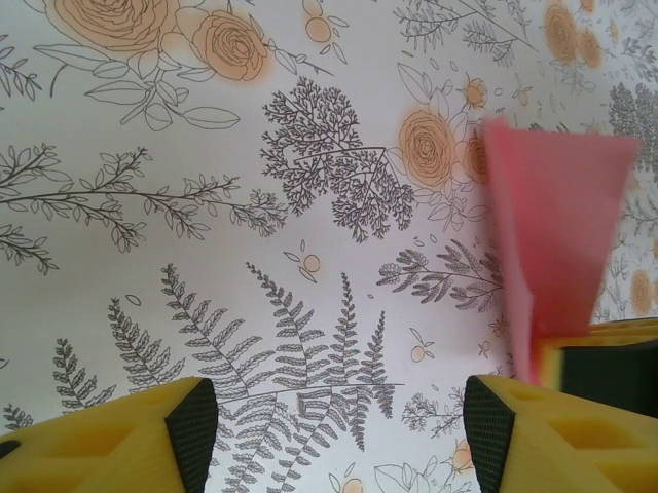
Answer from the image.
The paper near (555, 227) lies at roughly 23.0 cm from the camera.
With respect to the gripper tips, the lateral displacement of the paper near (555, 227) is 12.6 cm right.
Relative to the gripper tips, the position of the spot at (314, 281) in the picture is higher.
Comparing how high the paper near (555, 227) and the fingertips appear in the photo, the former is higher.
